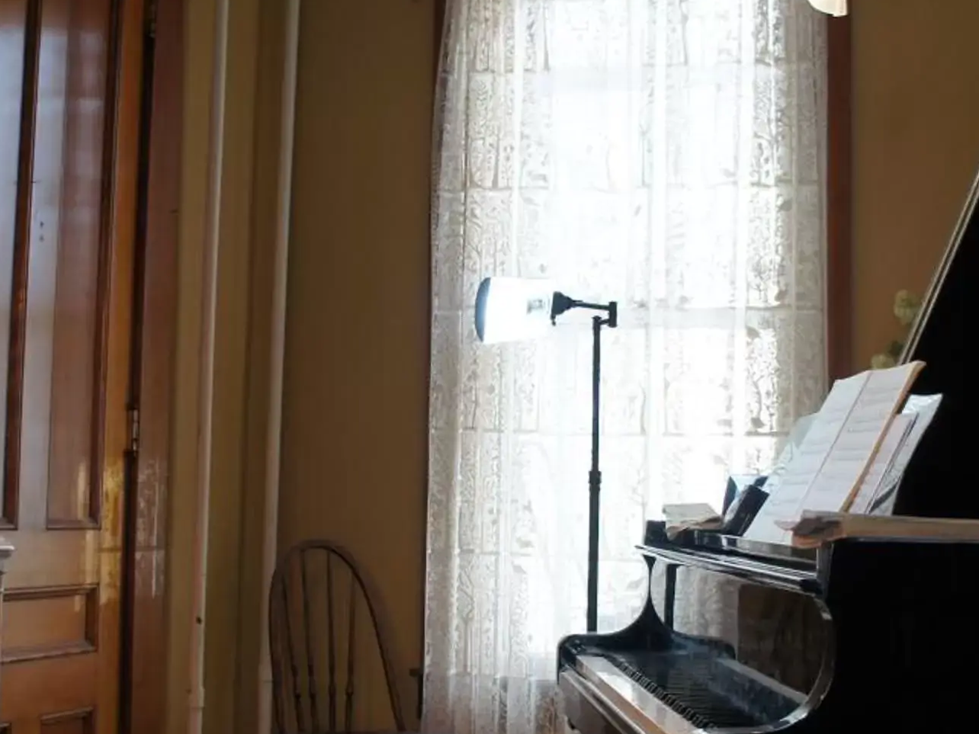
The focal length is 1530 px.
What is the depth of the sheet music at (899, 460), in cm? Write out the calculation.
Opposite edges: (923, 395), (869, 515)
Physical span ≈ 17.3 cm
Span in pixels = √((923 - 869)² + (515 - 395)²) = 132 px
Depth = focal length × physical span / span in pixels = 1530 × 17.3 / 132 = 200.5 cm
